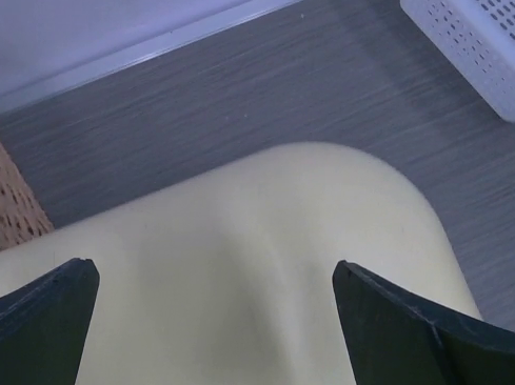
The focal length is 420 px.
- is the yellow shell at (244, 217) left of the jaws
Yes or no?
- no
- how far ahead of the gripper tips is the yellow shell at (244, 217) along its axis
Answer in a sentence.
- The fingertips would draw even with the yellow shell at (244, 217) after a forward move of 2 in.
